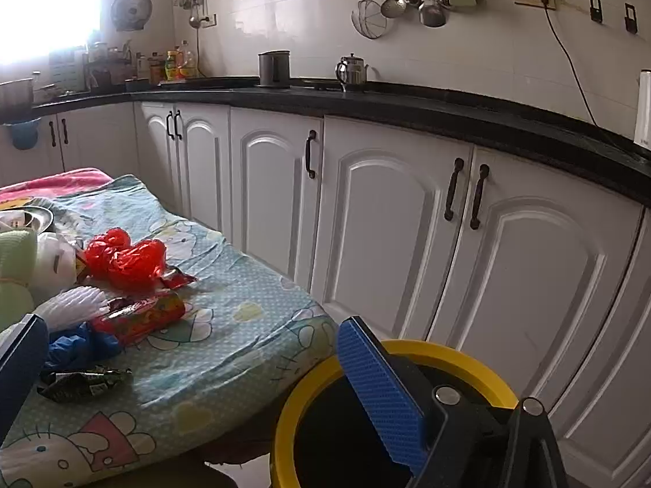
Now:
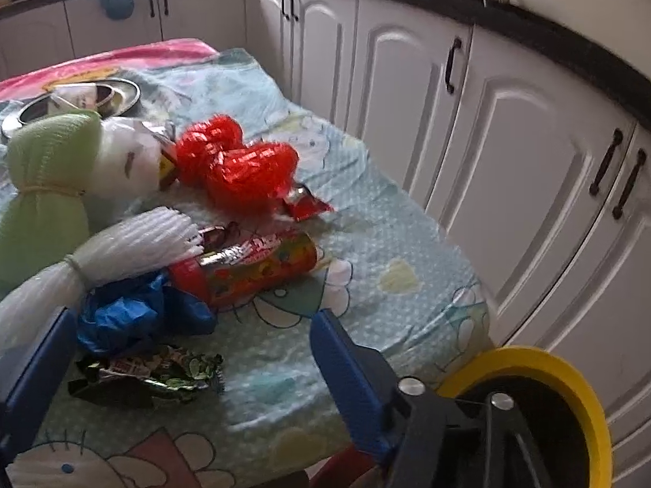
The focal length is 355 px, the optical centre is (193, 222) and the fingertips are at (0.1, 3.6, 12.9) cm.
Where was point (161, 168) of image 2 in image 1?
[76, 267]
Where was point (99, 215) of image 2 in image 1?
[38, 299]
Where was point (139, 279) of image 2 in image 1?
[71, 328]
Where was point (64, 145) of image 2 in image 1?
[14, 250]
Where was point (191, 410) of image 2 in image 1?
[116, 398]
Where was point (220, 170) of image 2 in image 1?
[116, 263]
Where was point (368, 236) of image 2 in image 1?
[224, 292]
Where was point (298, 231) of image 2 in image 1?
[171, 293]
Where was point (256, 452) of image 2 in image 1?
[163, 419]
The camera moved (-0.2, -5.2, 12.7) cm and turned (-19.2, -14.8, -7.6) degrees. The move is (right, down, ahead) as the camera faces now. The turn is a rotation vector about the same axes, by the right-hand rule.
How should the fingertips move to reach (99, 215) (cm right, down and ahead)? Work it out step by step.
In image 1: (38, 299)
Lens distortion: too large to triangulate
Depth ≈ 25.8 cm
Right of the camera ≈ -7.0 cm
Down from the camera ≈ -0.5 cm
From the fingertips = (right, down, depth) − fingertips = (-7.0, -0.5, 25.8) − (0.1, 3.6, 12.9) = (-7.1, -4.1, 12.9) cm
Is that point where the fingertips would close? no
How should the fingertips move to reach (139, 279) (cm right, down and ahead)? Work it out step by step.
In image 1: (71, 328)
Lens distortion: too large to triangulate
Depth ≈ 19.6 cm
Right of the camera = (x − centre x) × depth ÷ focal length = (139 − 193) × 19.6 ÷ 355 = -3.0 cm
Down from the camera = (y − centre y) × depth ÷ focal length = (279 − 222) × 19.6 ÷ 355 = 3.1 cm
From the fingertips = (right, down, depth) − fingertips = (-3.0, 3.1, 19.6) − (0.1, 3.6, 12.9) = (-3.1, -0.5, 6.7) cm
Is that point where the fingertips would close? no
